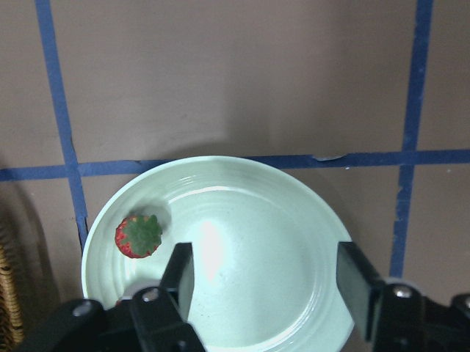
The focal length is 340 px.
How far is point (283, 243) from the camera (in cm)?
24.6
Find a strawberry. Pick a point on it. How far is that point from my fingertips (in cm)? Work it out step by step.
Where the fingertips would meet: pixel (265, 258), depth: about 15.9 cm
Strawberry: pixel (137, 238), depth: about 22.4 cm
Forward = object depth - fingertip depth = 22.4 - 15.9 = 6.5 cm
Right of the fingertips: about -7.9 cm
Down from the fingertips: about 0.3 cm
Straight-line distance = sqrt(forward^2 + right^2 + down^2) = sqrt(6.5^2 + (-7.9)^2 + 0.3^2) = 10.2 cm
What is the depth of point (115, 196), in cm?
22.5
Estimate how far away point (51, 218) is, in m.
0.26
